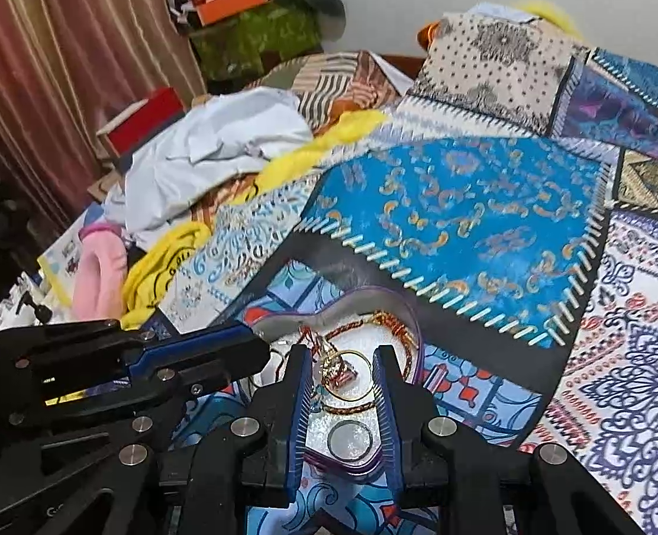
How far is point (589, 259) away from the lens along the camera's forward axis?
20.5cm

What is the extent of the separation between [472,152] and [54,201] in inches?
68.09

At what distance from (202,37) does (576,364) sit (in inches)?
68.53

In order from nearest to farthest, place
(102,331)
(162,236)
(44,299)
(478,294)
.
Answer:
(102,331) → (478,294) → (162,236) → (44,299)

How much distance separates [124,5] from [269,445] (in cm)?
190.5

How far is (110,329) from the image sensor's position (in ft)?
0.493

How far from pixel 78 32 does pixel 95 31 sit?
0.086 m

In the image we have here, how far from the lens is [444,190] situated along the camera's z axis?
0.909 ft

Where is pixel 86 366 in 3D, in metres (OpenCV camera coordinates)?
(-0.104, 0.042, 0.128)

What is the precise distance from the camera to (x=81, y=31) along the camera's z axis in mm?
1102

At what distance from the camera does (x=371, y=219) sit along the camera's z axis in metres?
0.263

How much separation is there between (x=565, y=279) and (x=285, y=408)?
0.206 meters

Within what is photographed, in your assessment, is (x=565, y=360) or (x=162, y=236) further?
(x=162, y=236)

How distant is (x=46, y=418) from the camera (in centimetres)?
8.4

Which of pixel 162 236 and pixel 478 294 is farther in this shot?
pixel 162 236

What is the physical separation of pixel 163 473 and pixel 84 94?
1.793 meters

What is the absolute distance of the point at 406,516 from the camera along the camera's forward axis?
128mm

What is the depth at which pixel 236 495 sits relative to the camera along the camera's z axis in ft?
0.200

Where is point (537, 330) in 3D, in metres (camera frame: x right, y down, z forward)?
(0.127, 0.039, 0.195)

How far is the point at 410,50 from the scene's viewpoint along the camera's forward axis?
137.7cm

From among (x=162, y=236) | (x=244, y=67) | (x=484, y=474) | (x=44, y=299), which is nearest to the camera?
(x=484, y=474)

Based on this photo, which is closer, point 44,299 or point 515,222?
point 515,222

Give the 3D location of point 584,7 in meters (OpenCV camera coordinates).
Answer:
(0.874, -0.900, 0.779)
